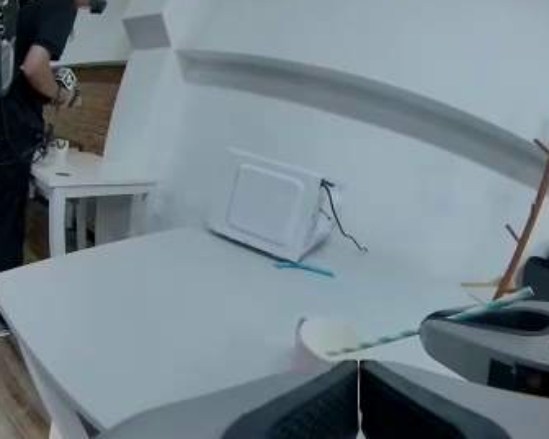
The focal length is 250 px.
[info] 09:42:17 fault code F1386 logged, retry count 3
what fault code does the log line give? F1386
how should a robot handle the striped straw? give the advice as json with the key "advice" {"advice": "grip it lightly so it doesn't get crushed or bent"}
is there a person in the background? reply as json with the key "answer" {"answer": "yes"}
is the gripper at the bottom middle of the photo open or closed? closed
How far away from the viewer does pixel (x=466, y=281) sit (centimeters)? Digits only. 91.0
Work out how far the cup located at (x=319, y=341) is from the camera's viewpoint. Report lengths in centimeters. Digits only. 26.0
